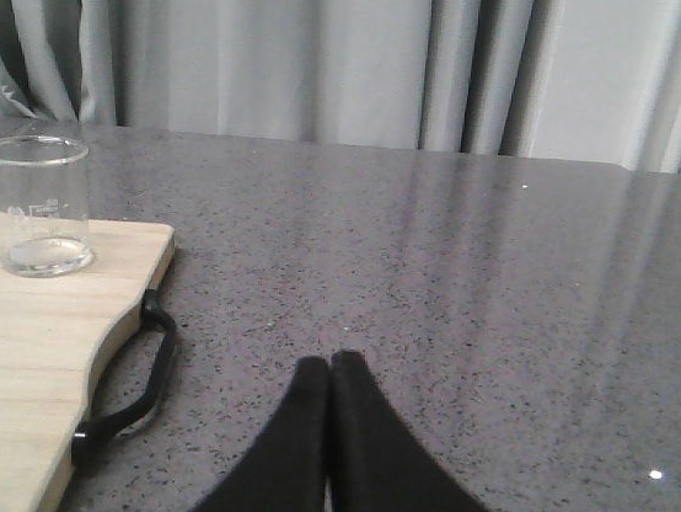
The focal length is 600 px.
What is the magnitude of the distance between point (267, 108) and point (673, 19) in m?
0.448

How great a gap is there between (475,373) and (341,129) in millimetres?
465

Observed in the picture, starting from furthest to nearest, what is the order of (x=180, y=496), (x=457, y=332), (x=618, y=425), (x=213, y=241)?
(x=213, y=241) > (x=457, y=332) > (x=618, y=425) > (x=180, y=496)

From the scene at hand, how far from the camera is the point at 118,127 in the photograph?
0.672 metres

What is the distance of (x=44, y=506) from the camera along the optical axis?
18.6 centimetres

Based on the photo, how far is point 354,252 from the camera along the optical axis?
41.8cm

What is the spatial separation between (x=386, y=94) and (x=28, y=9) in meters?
0.386

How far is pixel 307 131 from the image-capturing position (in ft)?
2.313

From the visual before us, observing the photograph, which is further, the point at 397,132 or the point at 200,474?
the point at 397,132

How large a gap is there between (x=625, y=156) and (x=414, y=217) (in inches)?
14.30

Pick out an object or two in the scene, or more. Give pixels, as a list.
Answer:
- beaker (36, 207)

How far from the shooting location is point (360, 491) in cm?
7.2

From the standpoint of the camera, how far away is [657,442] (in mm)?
265

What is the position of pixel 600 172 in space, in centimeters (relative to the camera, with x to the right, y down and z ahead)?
(29.2, -9.4, 68.0)

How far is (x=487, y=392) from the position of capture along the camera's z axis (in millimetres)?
286

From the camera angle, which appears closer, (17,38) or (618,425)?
(618,425)

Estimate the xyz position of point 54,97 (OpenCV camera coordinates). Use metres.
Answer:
(-0.316, -0.175, 0.663)

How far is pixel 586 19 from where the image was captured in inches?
25.84
